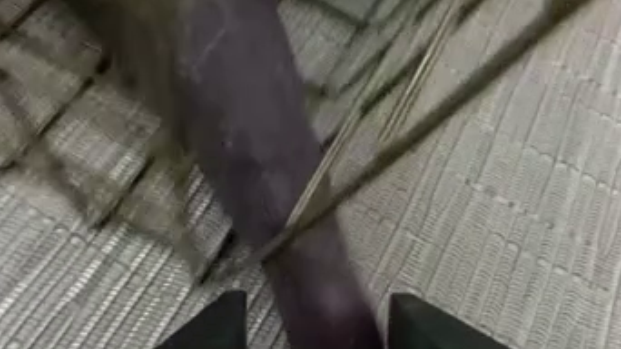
From the lens, pixel (204, 262) is about 13.3 cm away.
The camera's distance to pixel (57, 126) comes out to 14.1 cm.
By my estimate, pixel (171, 199) is 13.9 cm from the camera.
Pixel (162, 140) sits 14.5 cm from the camera.
